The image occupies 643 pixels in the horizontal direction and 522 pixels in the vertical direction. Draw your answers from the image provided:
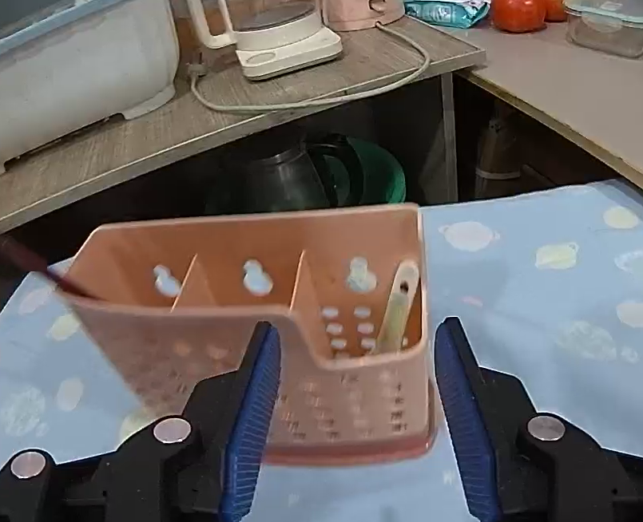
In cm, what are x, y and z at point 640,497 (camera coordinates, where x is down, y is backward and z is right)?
(4.1, -6.3, 5.1)

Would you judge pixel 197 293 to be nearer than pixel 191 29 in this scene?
Yes

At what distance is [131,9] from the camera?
51.1 cm

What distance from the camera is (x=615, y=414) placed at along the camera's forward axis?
0.857 ft

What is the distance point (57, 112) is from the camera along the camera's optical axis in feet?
1.840

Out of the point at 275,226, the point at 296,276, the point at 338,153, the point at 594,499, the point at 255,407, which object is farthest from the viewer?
the point at 338,153

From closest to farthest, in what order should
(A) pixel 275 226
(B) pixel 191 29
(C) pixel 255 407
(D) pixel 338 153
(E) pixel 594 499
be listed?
(E) pixel 594 499, (C) pixel 255 407, (A) pixel 275 226, (B) pixel 191 29, (D) pixel 338 153

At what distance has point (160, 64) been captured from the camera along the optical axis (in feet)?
1.917

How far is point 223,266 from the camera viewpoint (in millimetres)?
276

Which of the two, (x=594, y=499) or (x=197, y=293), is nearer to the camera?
(x=594, y=499)

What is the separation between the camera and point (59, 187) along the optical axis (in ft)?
1.721

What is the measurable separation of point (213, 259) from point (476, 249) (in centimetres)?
23.4

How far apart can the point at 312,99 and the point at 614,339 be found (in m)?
0.410

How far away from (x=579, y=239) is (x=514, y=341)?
0.131 m

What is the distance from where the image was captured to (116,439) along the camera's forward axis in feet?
1.075

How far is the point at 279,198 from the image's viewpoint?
2.525 feet

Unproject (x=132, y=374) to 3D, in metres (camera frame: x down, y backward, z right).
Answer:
(0.068, -0.270, -0.110)

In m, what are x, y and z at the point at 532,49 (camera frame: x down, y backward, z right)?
(-0.301, -0.619, 0.302)

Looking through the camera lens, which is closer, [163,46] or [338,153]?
[163,46]

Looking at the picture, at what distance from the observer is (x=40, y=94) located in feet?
1.748

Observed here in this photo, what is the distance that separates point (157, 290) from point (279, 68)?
0.414 m

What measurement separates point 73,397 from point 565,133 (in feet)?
1.755

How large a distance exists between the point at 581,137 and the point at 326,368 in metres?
0.387
